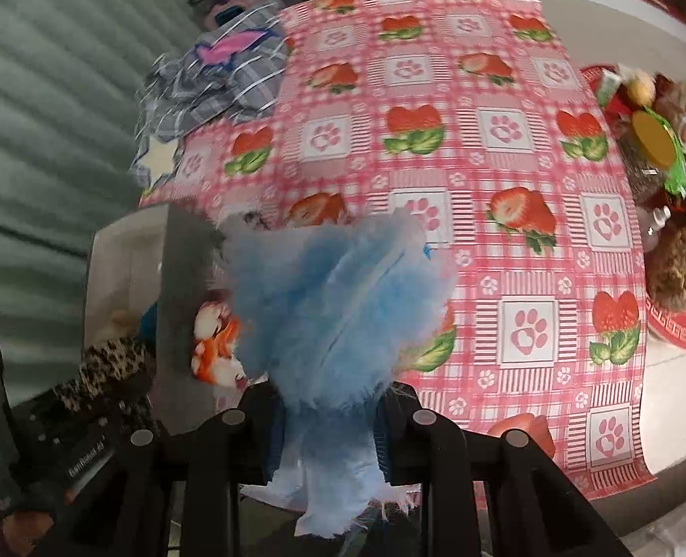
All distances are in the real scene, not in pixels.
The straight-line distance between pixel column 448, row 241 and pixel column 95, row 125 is 992mm.
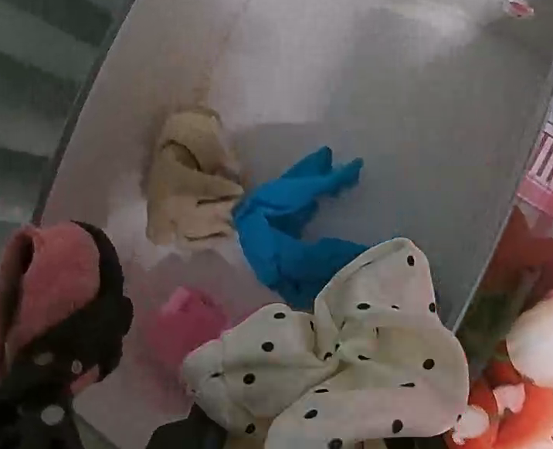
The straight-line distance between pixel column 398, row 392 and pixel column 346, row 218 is 186mm.
